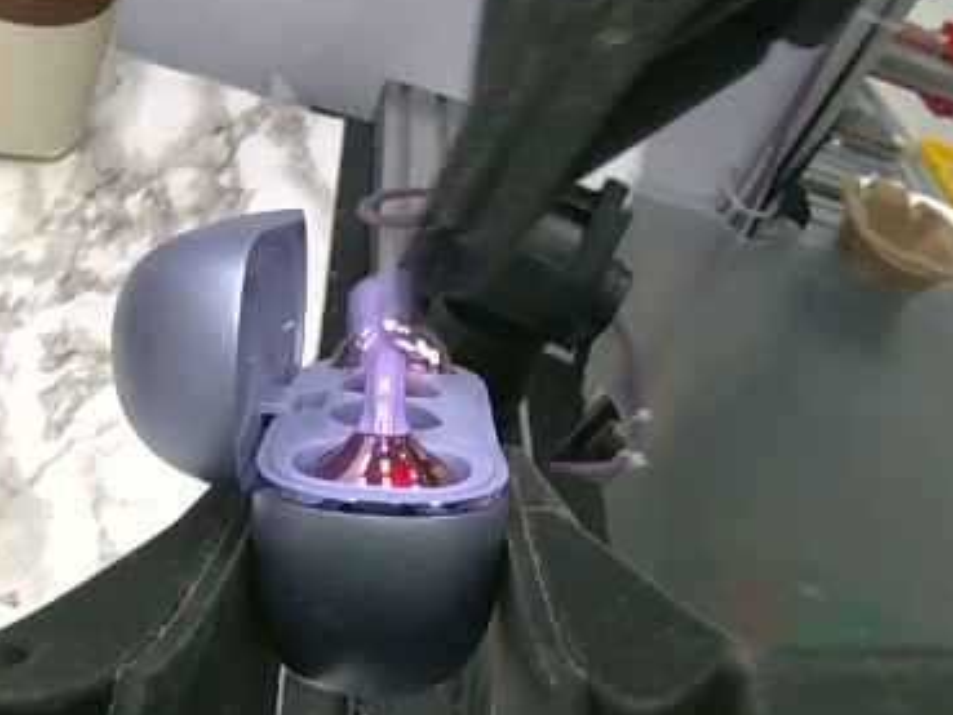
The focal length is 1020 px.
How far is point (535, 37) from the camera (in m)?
0.128
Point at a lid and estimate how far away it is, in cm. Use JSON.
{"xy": [210, 308], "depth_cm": 12.4}
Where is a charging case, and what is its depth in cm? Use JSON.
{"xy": [378, 579], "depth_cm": 9.5}
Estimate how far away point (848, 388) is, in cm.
69.4
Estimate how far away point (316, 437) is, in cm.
12.6
